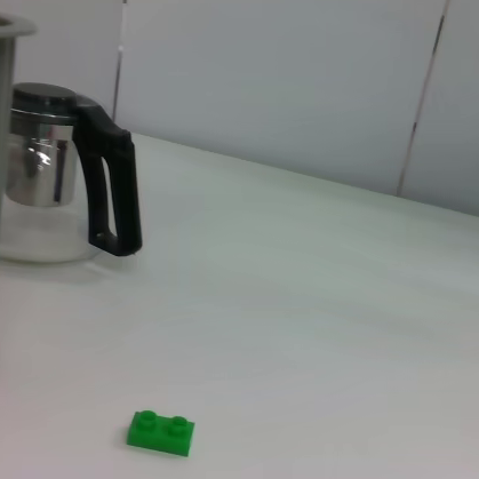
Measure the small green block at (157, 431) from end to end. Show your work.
True size ≈ 3.1 cm
Endpoints: (130, 425), (190, 438)
Size in the image = √((190 − 130)² + (438 − 425)²) = 61 px
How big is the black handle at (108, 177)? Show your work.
True size ≈ 10.9 cm
Endpoints: (97, 105), (120, 255)
Size in the image = √((120 − 97)² + (255 − 105)²) = 152 px
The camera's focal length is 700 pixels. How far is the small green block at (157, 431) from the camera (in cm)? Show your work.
Depth = focal length × true size ÷ size in the image = 700 × 3.1 ÷ 61 = 35.6 cm
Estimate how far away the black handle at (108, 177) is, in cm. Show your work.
Depth = focal length × true size ÷ size in the image = 700 × 10.9 ÷ 152 = 50.2 cm
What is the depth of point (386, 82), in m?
0.85
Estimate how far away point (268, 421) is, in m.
0.39
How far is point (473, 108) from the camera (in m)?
0.83
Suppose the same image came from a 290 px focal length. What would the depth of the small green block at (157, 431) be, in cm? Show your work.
Depth = focal length × true size ÷ size in the image = 290 × 3.1 ÷ 61 = 14.7 cm
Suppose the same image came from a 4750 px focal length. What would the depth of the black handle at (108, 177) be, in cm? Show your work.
Depth = focal length × true size ÷ size in the image = 4750 × 10.9 ÷ 152 = 340.6 cm
